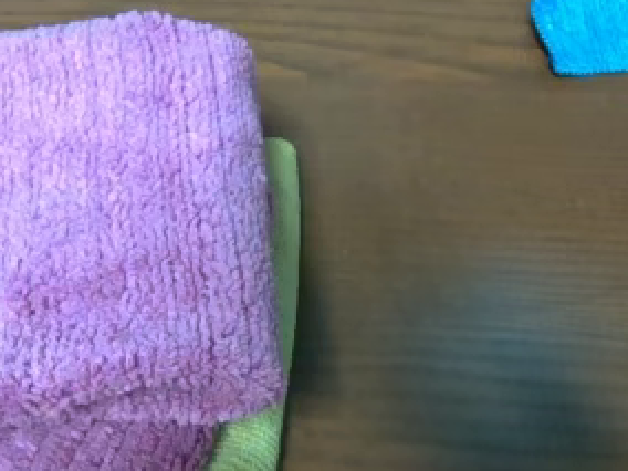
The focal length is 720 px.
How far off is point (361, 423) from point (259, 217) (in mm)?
67

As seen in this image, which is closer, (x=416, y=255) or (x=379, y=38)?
(x=416, y=255)

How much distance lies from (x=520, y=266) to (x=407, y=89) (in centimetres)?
9.4

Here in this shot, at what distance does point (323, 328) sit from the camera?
0.225 metres

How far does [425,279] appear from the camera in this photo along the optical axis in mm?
233

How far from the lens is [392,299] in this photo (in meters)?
0.229

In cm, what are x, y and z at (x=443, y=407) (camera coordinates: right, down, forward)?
(3.8, 5.0, 20.5)

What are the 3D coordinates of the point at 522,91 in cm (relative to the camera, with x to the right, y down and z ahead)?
(8.3, -5.7, 28.5)

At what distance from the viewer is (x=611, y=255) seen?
233mm

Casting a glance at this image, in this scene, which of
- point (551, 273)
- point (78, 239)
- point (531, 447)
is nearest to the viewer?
point (78, 239)

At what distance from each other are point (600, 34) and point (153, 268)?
0.700 feet

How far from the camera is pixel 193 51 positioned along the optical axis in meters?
0.213

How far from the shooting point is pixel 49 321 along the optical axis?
0.159m

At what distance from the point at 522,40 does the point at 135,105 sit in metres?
0.177

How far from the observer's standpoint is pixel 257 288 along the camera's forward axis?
0.552ft

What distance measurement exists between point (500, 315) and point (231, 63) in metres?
0.111

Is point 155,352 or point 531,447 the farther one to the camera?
point 531,447

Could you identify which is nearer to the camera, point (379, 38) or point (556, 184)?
point (556, 184)

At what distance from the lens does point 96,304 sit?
0.162 m

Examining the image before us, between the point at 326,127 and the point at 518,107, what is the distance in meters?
0.075

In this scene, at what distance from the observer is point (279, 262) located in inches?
9.00

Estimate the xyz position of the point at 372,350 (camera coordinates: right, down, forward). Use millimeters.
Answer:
(18, 35, 218)

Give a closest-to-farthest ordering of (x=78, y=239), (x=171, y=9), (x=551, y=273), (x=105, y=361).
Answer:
1. (x=105, y=361)
2. (x=78, y=239)
3. (x=551, y=273)
4. (x=171, y=9)
